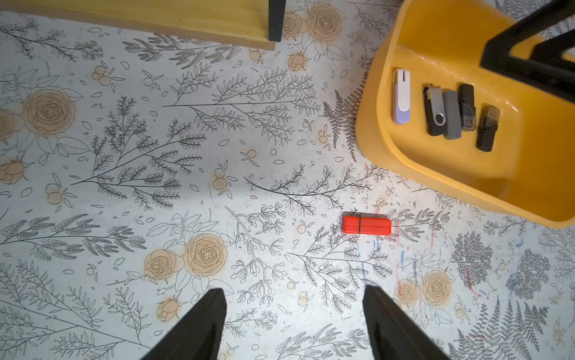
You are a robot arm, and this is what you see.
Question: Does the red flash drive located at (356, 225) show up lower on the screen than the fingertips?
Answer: nope

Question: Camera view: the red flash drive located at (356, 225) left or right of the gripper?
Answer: right

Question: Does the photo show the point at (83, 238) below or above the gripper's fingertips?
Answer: above

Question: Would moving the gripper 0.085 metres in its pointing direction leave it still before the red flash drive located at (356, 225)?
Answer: yep

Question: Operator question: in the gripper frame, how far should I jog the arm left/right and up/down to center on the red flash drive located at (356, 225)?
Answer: right: 0.070 metres and down: 0.050 metres

